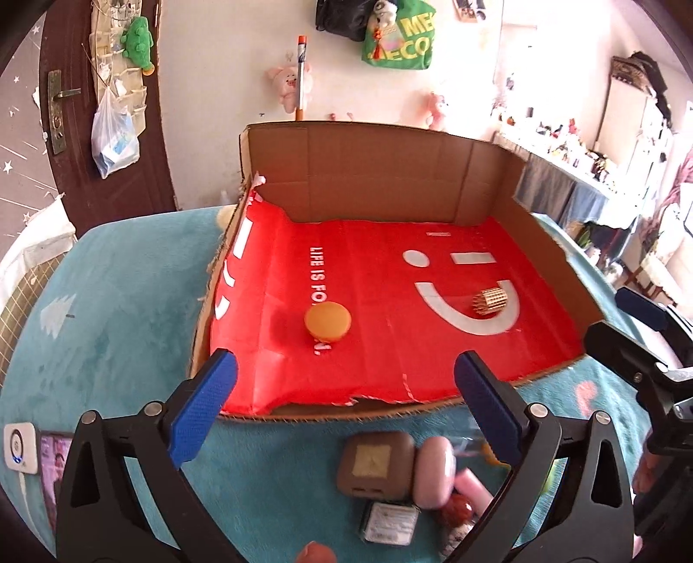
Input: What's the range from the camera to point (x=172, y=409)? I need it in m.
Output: 0.062 metres or so.
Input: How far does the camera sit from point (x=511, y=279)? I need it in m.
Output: Maybe 0.301 metres.
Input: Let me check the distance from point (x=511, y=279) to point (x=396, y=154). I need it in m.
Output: I get 0.217 metres.
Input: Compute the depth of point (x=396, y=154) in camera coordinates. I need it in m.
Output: Roughly 0.300 metres from the viewpoint.
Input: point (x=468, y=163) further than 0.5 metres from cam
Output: no
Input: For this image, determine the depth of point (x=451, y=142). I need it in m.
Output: Roughly 0.289 metres from the viewpoint.
